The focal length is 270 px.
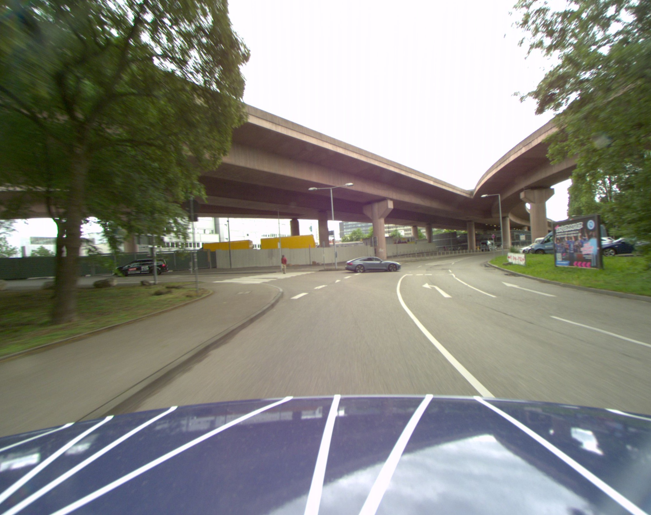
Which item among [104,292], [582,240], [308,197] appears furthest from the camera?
[308,197]

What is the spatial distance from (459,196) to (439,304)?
57995 mm

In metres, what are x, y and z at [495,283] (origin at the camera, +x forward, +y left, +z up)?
(12.56, -8.13, -1.24)

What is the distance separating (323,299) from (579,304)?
7.98 metres

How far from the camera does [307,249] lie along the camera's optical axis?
41.1m

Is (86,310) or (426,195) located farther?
(426,195)

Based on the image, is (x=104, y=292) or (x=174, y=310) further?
(x=104, y=292)

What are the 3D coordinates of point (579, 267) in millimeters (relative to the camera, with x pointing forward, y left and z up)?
(13708, -13417, -547)

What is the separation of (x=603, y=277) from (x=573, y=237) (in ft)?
17.6

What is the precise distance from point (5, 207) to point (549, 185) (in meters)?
53.7

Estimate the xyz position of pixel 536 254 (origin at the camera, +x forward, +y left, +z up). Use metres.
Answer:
(25.14, -20.26, 0.32)

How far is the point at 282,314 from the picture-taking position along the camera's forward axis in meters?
8.06

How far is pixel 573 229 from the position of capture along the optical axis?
46.6 feet

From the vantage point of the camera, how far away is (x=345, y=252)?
46090mm

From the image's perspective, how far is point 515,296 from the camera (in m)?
9.06

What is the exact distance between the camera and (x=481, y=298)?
9.00 meters

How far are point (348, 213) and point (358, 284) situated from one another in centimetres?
4801

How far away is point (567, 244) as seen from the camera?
14.8 metres

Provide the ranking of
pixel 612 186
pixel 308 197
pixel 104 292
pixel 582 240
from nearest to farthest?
pixel 612 186 < pixel 582 240 < pixel 104 292 < pixel 308 197

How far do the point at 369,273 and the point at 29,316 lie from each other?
1711 centimetres

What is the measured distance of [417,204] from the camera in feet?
173

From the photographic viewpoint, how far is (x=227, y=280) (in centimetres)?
2021
